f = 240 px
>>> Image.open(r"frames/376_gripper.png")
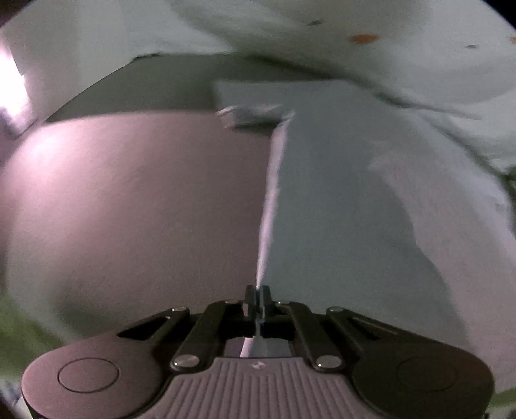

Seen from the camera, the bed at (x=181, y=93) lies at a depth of 14.8 inches.
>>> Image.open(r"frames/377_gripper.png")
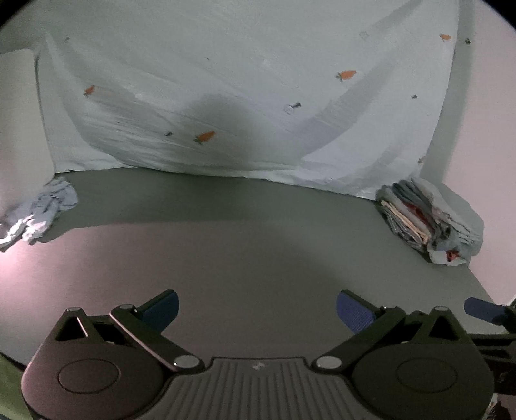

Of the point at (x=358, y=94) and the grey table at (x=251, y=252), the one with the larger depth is the point at (x=358, y=94).
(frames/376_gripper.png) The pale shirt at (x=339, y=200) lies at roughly 10.4 inches from the camera.
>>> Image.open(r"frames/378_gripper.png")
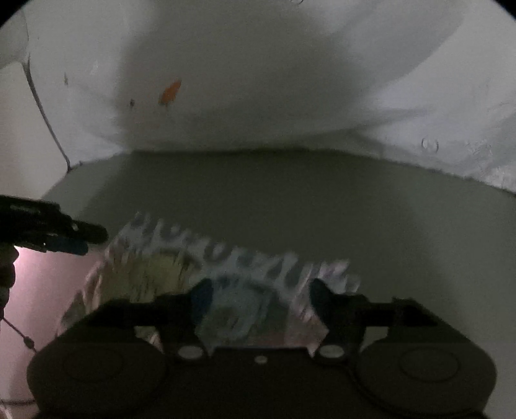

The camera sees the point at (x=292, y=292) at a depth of 8.8 inches.
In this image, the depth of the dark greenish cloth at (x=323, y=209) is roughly 11.3 inches.
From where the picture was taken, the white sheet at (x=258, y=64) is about 10.2 inches away.
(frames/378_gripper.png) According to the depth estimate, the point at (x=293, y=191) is 12.5 inches from the camera.
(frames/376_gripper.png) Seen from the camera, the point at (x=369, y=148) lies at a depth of 13.4 inches.
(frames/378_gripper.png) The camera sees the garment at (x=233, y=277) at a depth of 9.7 inches.
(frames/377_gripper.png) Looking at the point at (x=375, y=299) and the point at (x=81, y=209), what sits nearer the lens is the point at (x=375, y=299).
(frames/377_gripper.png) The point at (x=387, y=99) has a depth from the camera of 26.6 inches.
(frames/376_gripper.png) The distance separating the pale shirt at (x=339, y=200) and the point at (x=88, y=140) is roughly 15.1 inches.
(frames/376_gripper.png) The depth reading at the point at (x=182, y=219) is 9.3 inches.
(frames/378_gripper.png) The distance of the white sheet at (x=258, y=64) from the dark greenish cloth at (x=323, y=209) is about 8.1 inches.
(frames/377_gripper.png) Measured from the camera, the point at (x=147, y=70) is 23.1 inches away.
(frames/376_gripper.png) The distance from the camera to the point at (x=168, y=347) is 2.6 inches.
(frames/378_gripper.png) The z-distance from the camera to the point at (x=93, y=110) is 15.7 inches.
